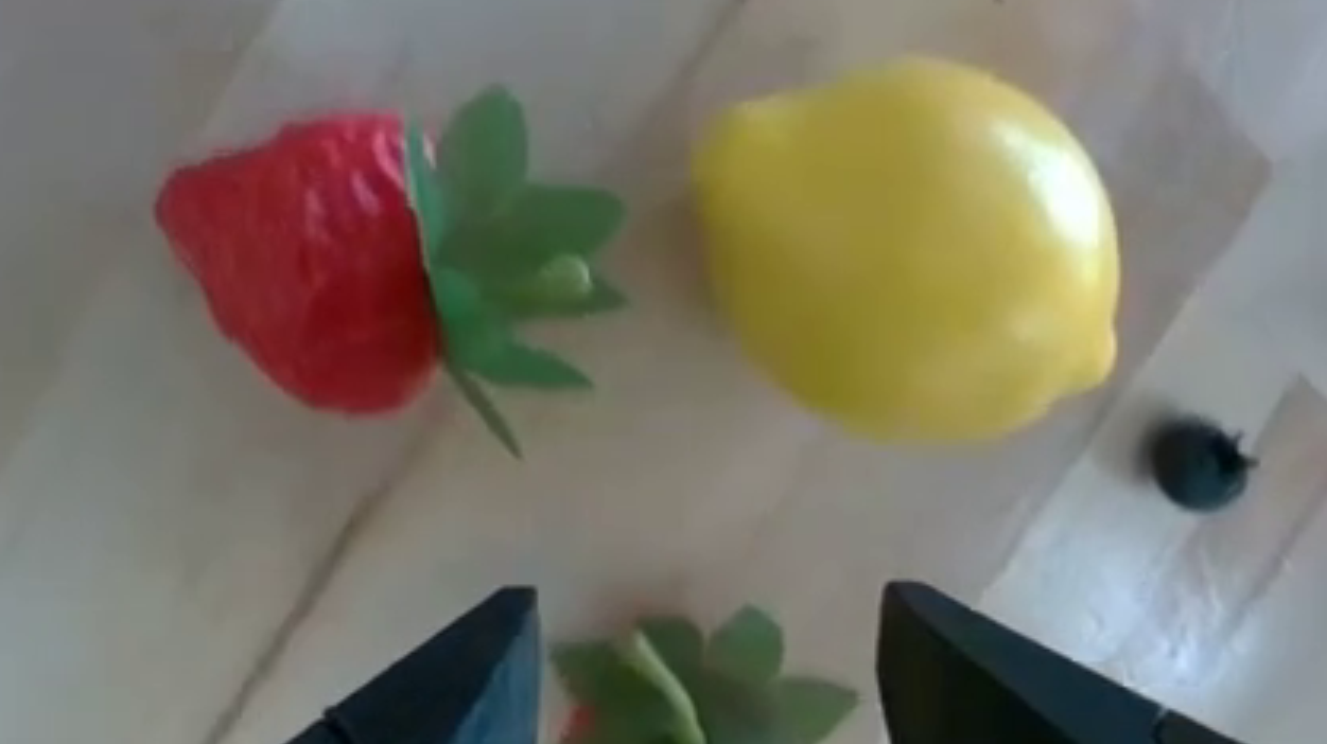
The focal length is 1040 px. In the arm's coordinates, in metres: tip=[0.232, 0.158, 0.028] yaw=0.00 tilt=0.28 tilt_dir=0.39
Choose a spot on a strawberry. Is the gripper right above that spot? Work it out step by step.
Strawberry: at (692, 726)
Where the gripper would land: (633, 528)
Gap right in the picture ≈ 0.001 m
Gap up in the picture ≈ -0.018 m
Picture right, in the arm's axes = (cos(yaw), sin(yaw)) = (cos(0.00), sin(0.00)) = (1.000, 0.000)
Picture up, in the arm's axes = (-sin(yaw), cos(yaw)) = (0.000, 1.000)
Move = gap right × picture right + gap up × picture up = 0.001 × (1.000, 0.000) + (-0.018) × (0.000, 1.000) = (0.001, -0.018) m
Target = tip + move = (0.232, 0.158) + (0.001, -0.018) = (0.233, 0.140) m
Length of the move = √(0.001² + (-0.018)²) = 0.018 m
Lined up (within 0.02 m)? 0.018 < 0.02, so yes
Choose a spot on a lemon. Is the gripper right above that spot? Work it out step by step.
Lemon: at (911, 243)
Where the gripper would land: (633, 528)
Gap right in the picture ≈ 0.020 m
Gap up in the picture ≈ 0.041 m
Picture right, in the arm's axes = (cos(yaw), sin(yaw)) = (cos(0.00), sin(0.00)) = (1.000, 0.000)
Picture up, in the arm's axes = (-sin(yaw), cos(yaw)) = (0.000, 1.000)
Move = gap right × picture right + gap up × picture up = 0.020 × (1.000, 0.000) + 0.041 × (0.000, 1.000) = (0.020, 0.041) m
Target = tip + move = (0.232, 0.158) + (0.020, 0.041) = (0.252, 0.199) m
Length of the move = √(0.020² + 0.041²) = 0.046 m
Lined up (within 0.02 m)? 0.046 ≥ 0.02, so no
